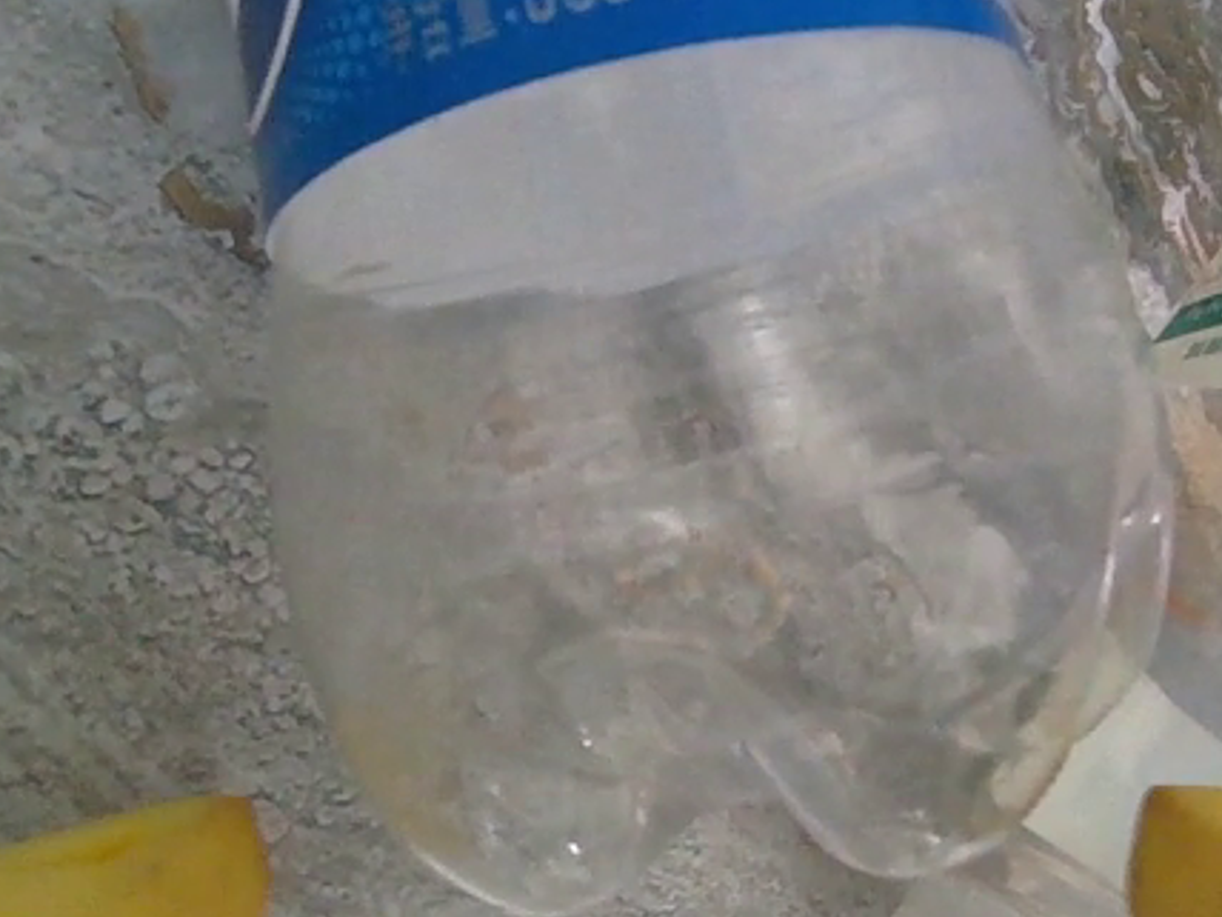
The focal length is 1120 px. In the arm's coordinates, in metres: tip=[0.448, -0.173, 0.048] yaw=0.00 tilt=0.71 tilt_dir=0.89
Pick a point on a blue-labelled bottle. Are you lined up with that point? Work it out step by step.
Blue-labelled bottle: at (601, 318)
Spot straight below the gripper: (566, 787)
Gap right in the picture ≈ -0.020 m (measured in the arm's xy plane; from this camera angle, the point appears right of the landing spot)
Gap up in the picture ≈ 0.039 m
Picture right, in the arm's axes = (cos(yaw), sin(yaw)) = (cos(0.00), sin(0.00)) = (1.000, 0.000)
Picture up, in the arm's axes = (-sin(yaw), cos(yaw)) = (0.000, 1.000)
Move = gap right * picture right + gap up * picture up = -0.020 * (1.000, 0.000) + 0.039 * (0.000, 1.000) = (-0.020, 0.039) m
Goal = tip + move = (0.448, -0.173) + (-0.020, 0.039) = (0.428, -0.134) m
Distance to move = sqrt((-0.020)^2 + 0.039^2) = 0.044 m
Lined up (within 0.02 m)? 0.044 >= 0.02, so no
